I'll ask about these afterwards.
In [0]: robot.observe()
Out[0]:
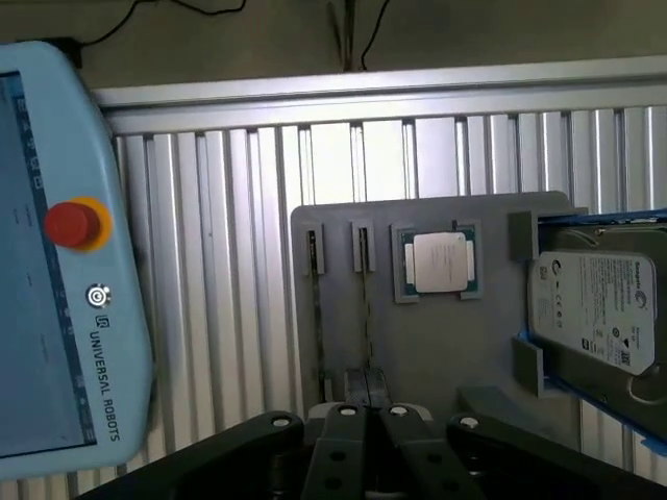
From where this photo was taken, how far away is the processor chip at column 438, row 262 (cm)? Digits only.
29.3
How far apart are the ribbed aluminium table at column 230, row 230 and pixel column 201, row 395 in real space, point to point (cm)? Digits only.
13.3
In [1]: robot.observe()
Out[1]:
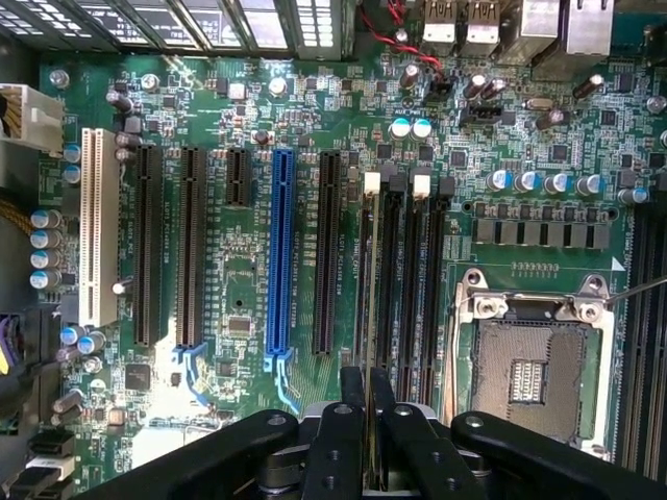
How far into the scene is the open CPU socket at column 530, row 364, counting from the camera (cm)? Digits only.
18.8
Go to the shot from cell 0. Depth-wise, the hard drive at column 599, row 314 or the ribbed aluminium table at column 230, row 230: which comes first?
hard drive
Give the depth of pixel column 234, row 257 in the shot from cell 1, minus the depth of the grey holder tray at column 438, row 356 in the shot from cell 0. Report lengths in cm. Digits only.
-11.8
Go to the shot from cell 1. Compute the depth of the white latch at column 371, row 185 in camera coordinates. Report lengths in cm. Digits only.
17.0
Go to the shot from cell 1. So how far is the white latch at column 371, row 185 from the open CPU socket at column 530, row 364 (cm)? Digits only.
11.1
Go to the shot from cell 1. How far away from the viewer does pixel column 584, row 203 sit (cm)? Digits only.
18.6
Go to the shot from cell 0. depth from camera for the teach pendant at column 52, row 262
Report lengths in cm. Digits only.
28.2
